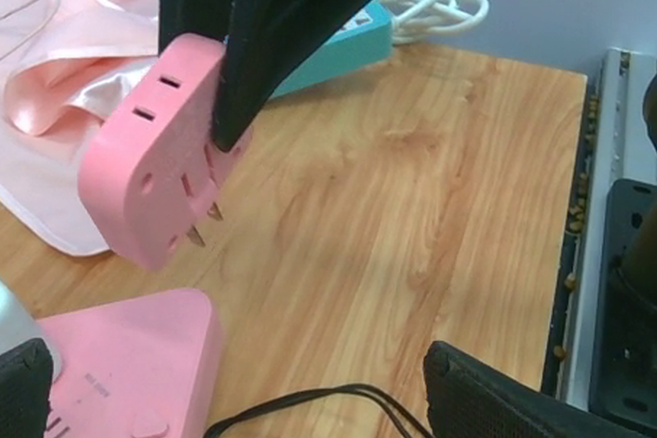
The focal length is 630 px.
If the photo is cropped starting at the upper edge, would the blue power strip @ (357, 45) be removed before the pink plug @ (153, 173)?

yes

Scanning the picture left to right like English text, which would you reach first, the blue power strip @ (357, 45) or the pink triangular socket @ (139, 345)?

the pink triangular socket

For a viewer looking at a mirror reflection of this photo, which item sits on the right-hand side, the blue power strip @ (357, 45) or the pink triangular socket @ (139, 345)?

the pink triangular socket

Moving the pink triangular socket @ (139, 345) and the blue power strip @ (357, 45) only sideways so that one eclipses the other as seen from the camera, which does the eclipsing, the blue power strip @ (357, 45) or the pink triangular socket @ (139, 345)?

the pink triangular socket

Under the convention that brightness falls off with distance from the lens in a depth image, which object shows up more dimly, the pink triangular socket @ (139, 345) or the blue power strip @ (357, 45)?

the blue power strip

